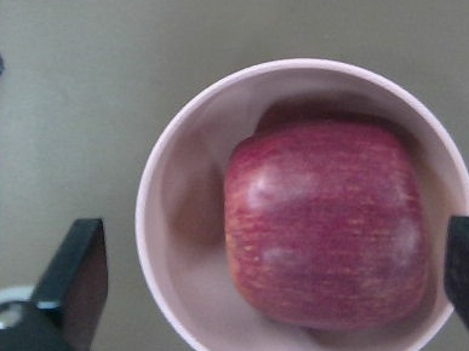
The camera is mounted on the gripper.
The side offset from the fingertips to the apple works out to 0.020 m to the right.
In the gripper's frame, the apple sits relative to its pointing line, up or down, at 0.016 m down.
